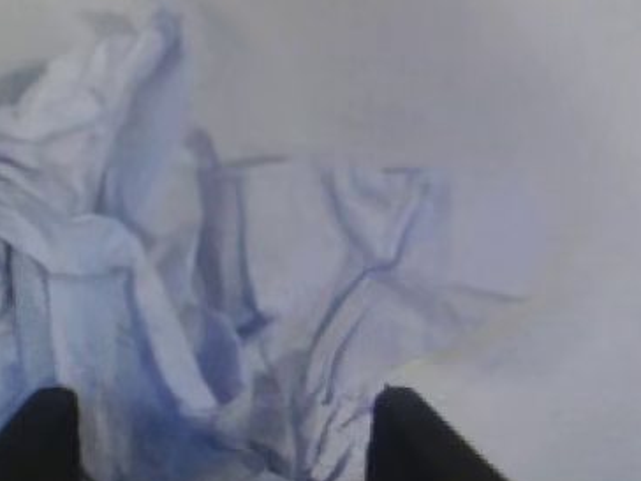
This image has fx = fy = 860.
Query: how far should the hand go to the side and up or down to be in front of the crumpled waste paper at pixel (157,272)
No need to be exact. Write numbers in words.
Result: left ten millimetres / up twenty millimetres
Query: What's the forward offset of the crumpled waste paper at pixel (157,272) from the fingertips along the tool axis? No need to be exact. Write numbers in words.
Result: sixteen millimetres
